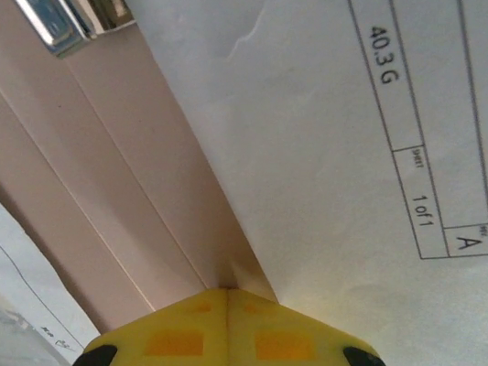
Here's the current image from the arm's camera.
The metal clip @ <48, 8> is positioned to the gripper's left.
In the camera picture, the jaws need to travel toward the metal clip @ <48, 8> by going up.
